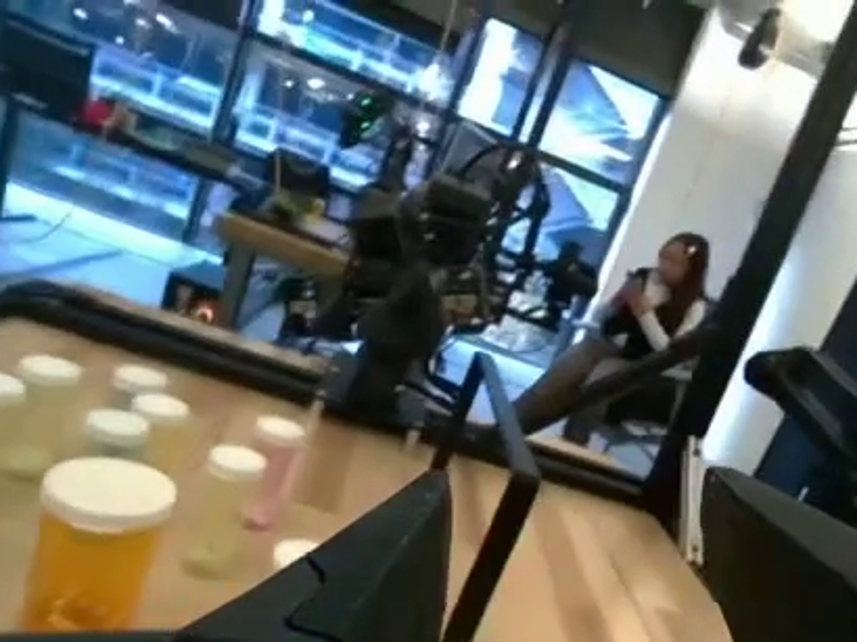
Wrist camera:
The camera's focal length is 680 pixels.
1. Which way is the medicine bottle seen at 105,494, left or right of the gripper jaws?
Left.
2. How far apart are the jaw tips and the small white-capped bottle seen at 116,427?
About 284 mm.
3. From where this photo was taken, how far away is the medicine bottle seen at 105,494?
About 252 mm.
